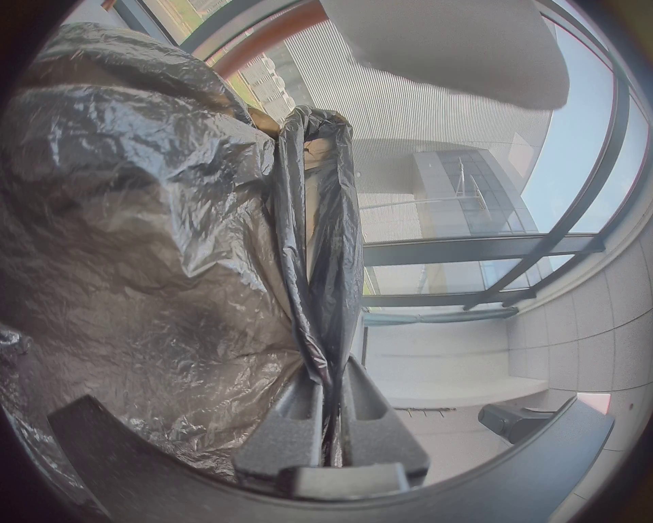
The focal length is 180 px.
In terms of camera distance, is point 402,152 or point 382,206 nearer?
point 402,152

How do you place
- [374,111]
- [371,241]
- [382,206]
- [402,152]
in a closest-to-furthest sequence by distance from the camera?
[374,111]
[402,152]
[382,206]
[371,241]

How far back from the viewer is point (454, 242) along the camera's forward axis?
1.145 m

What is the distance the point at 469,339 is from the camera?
260.8cm

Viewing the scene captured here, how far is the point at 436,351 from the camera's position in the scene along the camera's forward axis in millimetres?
2701

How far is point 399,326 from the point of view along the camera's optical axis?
3148mm

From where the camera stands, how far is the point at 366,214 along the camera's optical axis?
1078 mm

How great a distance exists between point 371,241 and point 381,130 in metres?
0.831

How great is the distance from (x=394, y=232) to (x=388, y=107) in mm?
823

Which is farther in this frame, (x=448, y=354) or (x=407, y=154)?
(x=448, y=354)

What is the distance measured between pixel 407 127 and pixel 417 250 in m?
0.875

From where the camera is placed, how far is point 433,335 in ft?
9.400

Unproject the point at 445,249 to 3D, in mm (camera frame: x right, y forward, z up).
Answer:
(890, 1162, 99)

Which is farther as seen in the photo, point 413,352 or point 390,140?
point 413,352

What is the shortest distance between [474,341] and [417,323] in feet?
3.958

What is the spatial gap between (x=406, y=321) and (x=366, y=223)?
8.493 ft

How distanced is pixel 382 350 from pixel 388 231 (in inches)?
105.84

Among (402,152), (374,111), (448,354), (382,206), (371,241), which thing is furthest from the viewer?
(448,354)

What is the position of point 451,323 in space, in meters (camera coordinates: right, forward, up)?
(2.420, 2.851, -1.177)

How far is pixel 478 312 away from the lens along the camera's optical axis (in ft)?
8.476

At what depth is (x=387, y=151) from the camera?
2.311 feet

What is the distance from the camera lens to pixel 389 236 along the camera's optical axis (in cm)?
126.1

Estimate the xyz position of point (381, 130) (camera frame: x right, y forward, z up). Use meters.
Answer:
(0.237, 0.624, 0.555)
